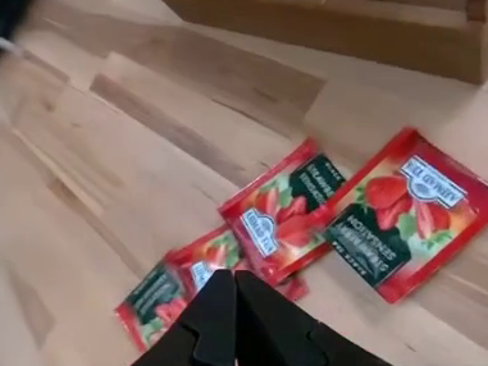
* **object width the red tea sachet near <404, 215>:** 7.4 cm
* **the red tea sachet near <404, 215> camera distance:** 21.5 cm
